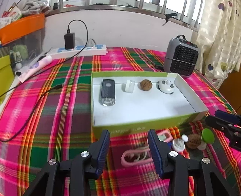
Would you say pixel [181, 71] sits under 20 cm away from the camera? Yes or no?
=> No
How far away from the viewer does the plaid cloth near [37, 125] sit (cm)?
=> It's 16.9 cm away.
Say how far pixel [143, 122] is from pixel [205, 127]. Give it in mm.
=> Looks like 170 mm.
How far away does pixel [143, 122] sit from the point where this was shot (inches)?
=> About 6.2 in from the camera.
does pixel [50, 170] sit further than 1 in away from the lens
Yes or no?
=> Yes
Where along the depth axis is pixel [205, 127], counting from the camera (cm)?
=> About 20.0 cm from the camera.
